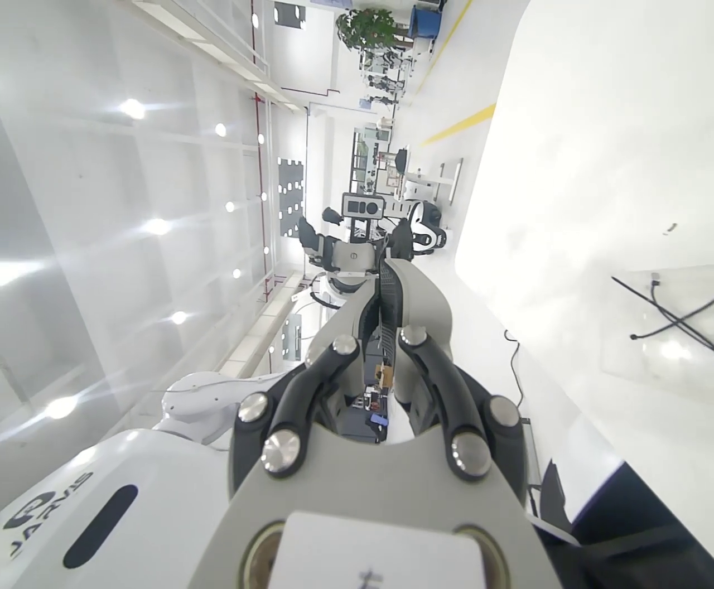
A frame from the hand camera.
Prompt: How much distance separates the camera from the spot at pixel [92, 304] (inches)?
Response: Close to 143.9 inches.

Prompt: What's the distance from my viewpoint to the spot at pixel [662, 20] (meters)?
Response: Somewhere near 0.242 meters.

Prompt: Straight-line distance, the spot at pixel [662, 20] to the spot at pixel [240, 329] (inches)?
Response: I'd say 302.3 inches.

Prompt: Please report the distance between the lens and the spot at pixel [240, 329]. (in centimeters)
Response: Maybe 660.3 centimeters.

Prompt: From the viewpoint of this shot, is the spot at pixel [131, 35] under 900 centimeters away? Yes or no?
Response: Yes.

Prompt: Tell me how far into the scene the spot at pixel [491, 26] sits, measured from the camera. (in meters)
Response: It's about 2.185 meters away.

